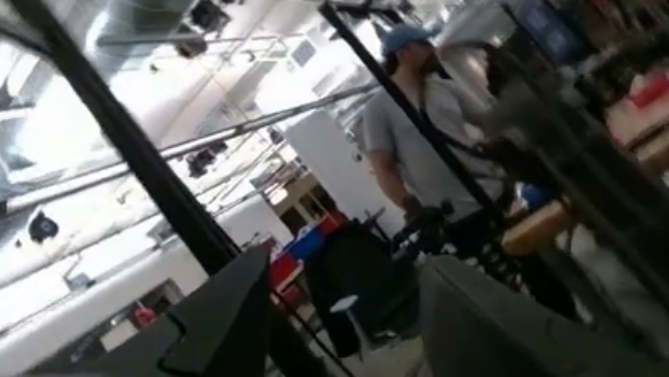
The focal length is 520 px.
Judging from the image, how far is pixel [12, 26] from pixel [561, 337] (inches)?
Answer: Straight line: 27.1 inches.
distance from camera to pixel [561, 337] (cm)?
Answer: Roughly 6.9 centimeters.
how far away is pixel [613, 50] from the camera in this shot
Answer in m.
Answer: 2.932 meters from the camera.
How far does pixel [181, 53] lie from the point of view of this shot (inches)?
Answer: About 150.0 inches.
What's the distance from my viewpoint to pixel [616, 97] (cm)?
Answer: The camera is 240.3 centimeters from pixel [616, 97].
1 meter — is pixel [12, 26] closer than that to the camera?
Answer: yes
